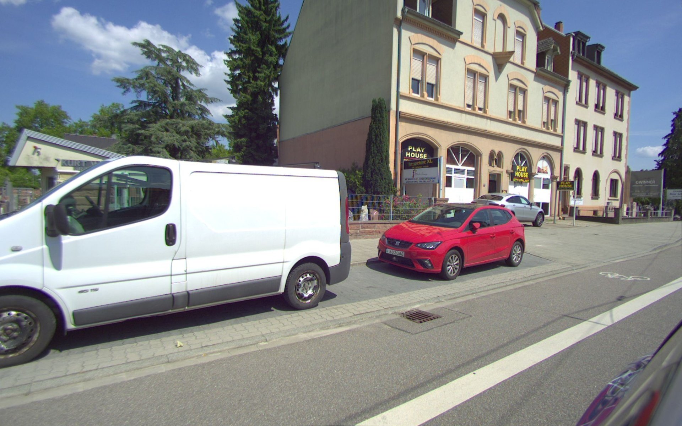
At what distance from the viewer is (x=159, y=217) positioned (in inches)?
148

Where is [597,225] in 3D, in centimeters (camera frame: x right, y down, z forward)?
(1447, 91, 1956)

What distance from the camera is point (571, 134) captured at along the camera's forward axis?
25.0m

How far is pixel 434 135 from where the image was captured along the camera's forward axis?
56.8 ft

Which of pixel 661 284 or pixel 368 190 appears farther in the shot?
pixel 368 190

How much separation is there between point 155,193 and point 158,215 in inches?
9.2

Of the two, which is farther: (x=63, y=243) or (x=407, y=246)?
(x=407, y=246)

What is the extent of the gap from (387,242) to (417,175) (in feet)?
26.8

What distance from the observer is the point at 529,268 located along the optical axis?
26.7 feet

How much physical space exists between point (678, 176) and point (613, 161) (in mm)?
39578

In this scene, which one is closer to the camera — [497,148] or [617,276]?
[617,276]

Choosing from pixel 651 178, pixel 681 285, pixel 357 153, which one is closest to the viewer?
pixel 681 285

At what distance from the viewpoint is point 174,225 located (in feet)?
12.5

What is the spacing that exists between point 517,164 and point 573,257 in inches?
511

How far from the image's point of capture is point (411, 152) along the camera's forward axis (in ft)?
55.4

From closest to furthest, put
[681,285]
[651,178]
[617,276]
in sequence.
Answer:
1. [681,285]
2. [617,276]
3. [651,178]

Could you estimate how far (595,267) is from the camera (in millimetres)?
8606

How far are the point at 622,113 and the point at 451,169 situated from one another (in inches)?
886

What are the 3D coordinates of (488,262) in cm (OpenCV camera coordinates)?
(368, 125, 854)

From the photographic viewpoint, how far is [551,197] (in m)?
24.2

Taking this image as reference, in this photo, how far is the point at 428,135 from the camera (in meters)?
17.1

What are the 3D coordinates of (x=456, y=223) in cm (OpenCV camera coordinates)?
(251, 29, 736)

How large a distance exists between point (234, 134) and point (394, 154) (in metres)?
13.8
